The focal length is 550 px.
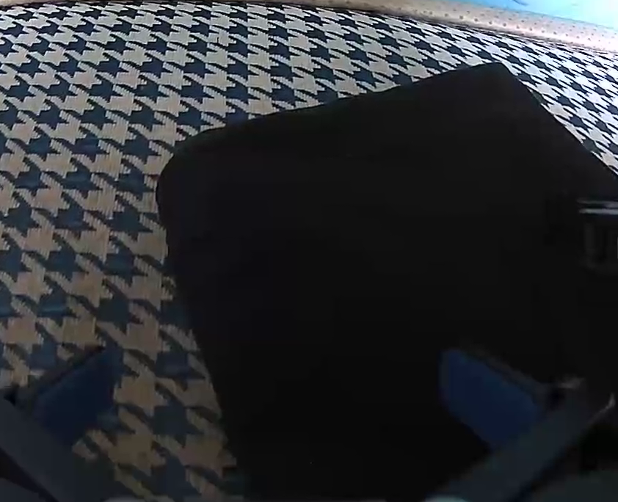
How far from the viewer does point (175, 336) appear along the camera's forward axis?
197 millimetres

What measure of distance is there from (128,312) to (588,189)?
195mm

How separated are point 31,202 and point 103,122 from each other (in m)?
0.06

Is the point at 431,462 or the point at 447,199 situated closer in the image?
the point at 431,462

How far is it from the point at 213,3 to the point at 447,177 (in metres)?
0.23

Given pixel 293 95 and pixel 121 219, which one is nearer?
pixel 121 219

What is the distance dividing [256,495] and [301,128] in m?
0.14

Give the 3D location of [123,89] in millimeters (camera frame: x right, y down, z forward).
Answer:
(-98, -85, 270)

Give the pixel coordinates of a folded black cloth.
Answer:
(384, 274)

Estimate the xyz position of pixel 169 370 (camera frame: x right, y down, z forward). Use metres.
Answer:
(-0.050, 0.043, 0.189)

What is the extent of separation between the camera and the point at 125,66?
0.28 metres

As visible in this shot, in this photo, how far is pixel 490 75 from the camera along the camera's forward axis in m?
0.25

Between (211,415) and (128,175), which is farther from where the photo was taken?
(128,175)

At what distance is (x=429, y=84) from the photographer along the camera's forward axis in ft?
0.77

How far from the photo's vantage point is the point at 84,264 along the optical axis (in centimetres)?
20.8

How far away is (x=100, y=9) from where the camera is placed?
322mm

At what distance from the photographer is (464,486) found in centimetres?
6.6

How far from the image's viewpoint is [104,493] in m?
0.06
